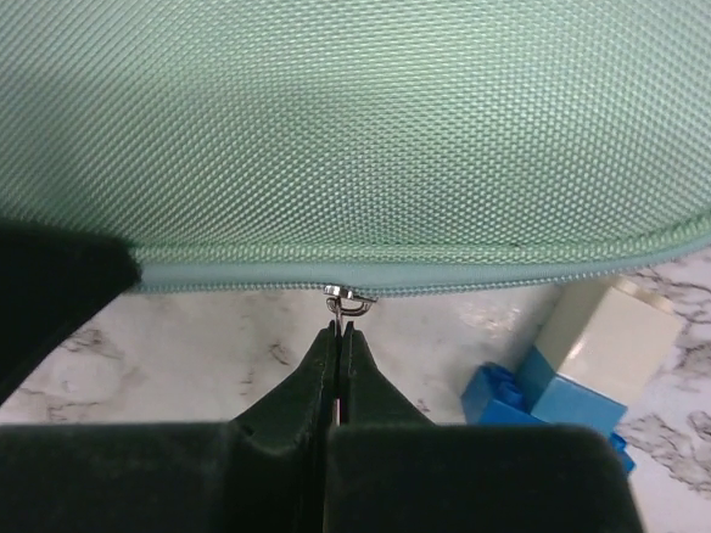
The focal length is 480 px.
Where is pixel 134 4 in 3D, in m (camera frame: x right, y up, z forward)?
(-0.046, 0.055, 0.102)

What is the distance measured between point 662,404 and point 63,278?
235mm

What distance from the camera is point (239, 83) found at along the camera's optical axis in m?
0.099

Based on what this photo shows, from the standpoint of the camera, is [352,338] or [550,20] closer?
[550,20]

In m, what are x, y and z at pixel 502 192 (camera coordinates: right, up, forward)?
(0.031, 0.016, 0.101)

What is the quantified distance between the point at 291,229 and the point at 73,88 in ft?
0.176

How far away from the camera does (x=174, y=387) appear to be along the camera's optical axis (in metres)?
0.228

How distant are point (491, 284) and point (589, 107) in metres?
0.043

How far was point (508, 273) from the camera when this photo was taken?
11.0 cm

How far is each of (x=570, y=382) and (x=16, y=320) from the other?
173 mm

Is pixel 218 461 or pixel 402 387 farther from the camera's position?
pixel 402 387

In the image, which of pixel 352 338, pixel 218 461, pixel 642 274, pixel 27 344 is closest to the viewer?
pixel 218 461

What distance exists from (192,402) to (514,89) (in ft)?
0.656

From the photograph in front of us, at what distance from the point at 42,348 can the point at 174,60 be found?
0.216ft

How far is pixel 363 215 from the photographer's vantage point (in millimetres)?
105

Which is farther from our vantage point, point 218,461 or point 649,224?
point 649,224

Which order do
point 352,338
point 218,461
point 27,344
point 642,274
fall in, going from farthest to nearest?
1. point 642,274
2. point 352,338
3. point 27,344
4. point 218,461

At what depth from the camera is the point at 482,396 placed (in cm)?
19.3

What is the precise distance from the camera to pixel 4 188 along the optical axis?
0.109 m

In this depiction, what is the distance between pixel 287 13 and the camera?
100mm

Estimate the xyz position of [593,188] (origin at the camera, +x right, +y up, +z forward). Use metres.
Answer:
(0.050, 0.016, 0.100)

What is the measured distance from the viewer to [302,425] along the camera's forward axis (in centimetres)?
7.8

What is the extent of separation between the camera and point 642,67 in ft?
0.317
